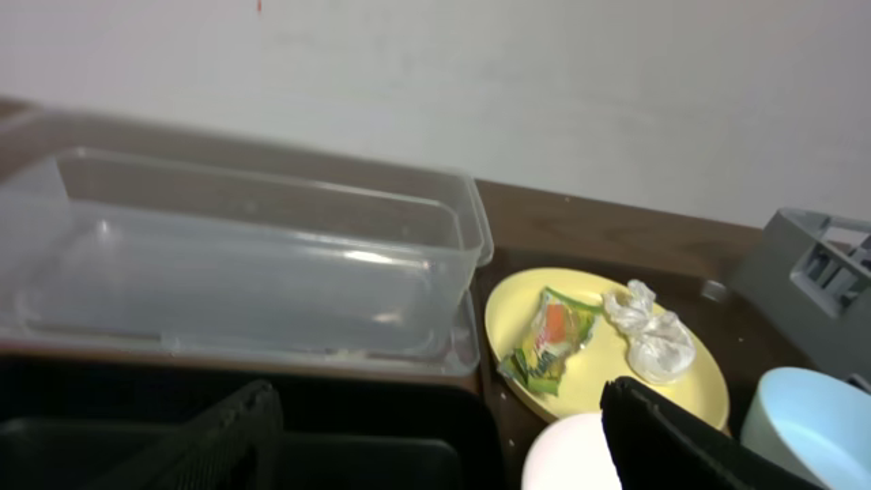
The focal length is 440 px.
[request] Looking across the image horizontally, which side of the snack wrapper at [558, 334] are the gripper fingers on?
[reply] left
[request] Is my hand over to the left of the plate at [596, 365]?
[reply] Yes
